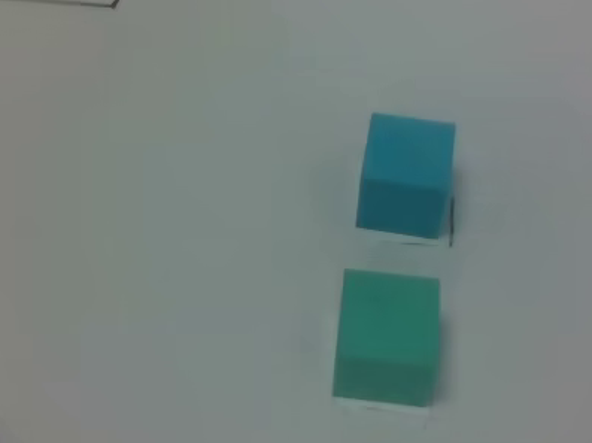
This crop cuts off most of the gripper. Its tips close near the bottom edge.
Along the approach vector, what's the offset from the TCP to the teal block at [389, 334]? 21 cm.
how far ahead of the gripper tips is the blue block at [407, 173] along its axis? 29 cm.
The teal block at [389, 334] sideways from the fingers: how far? Right: 5 cm.
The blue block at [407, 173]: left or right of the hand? Right.
